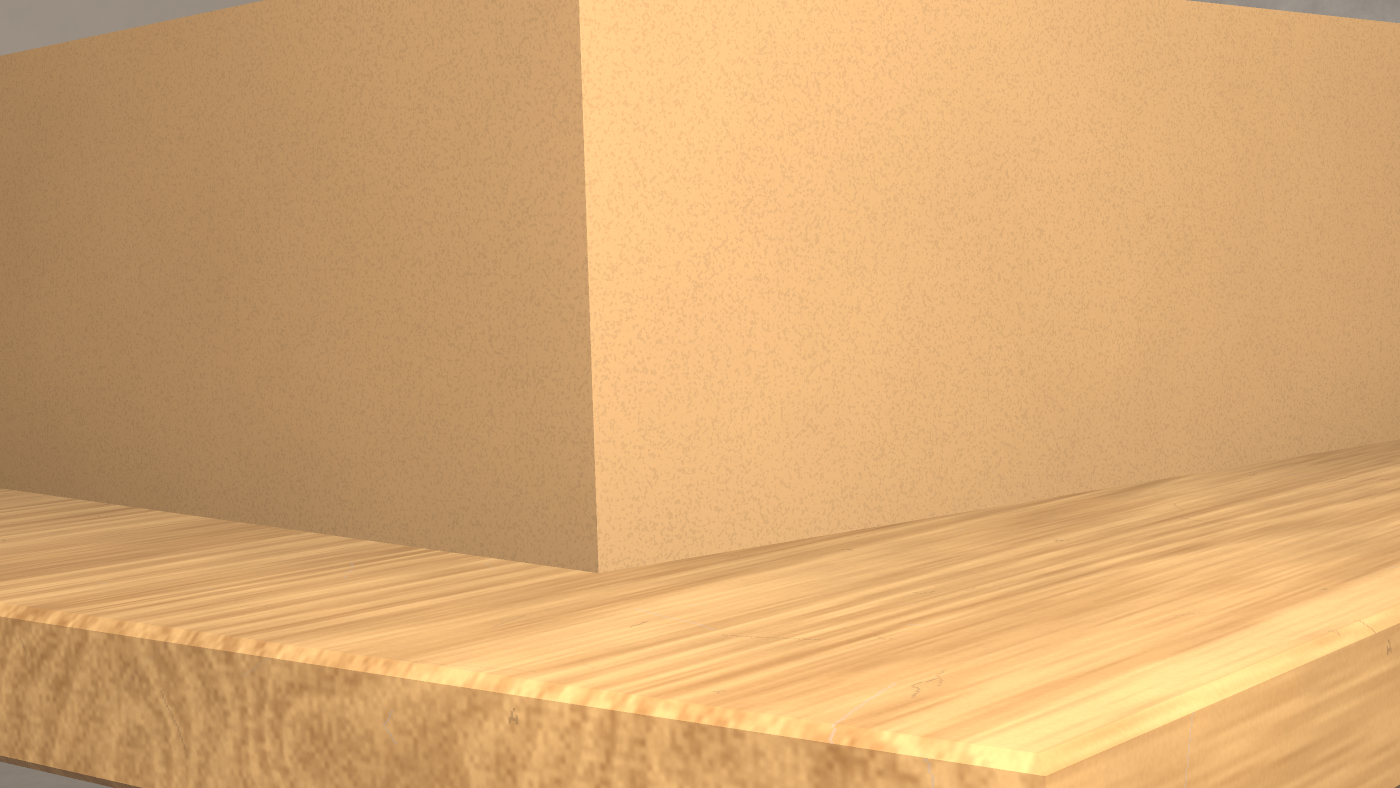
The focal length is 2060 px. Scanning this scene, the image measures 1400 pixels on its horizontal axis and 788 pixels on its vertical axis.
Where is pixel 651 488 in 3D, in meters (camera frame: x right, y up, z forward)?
(-0.009, -0.018, 0.401)

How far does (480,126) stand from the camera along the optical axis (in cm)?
40.9

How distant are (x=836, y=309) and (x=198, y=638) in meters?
0.157

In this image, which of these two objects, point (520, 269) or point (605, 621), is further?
point (520, 269)

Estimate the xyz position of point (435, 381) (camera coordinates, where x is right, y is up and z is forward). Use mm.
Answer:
(-55, 3, 426)

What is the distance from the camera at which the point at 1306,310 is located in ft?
1.846

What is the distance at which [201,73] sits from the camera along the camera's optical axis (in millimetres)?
487

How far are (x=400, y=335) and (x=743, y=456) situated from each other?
0.078 metres

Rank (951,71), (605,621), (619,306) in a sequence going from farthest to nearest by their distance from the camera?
1. (951,71)
2. (619,306)
3. (605,621)

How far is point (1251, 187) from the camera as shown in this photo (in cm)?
54.2

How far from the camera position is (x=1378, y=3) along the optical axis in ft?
10.972

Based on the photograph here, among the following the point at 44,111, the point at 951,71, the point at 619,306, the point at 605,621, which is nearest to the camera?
the point at 605,621

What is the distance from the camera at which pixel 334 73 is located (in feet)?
1.463

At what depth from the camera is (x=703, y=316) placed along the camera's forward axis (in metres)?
0.409

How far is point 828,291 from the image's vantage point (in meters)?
0.433

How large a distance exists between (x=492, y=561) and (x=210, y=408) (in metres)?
0.116

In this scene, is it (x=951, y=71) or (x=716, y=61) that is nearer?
(x=716, y=61)

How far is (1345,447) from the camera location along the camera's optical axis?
0.579 metres

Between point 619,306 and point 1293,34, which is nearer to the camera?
point 619,306

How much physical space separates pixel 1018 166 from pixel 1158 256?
0.059 meters

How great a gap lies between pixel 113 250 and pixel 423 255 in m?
0.135

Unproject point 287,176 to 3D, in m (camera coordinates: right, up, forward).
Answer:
(-0.093, 0.049, 0.462)

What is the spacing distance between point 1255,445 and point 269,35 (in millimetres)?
275
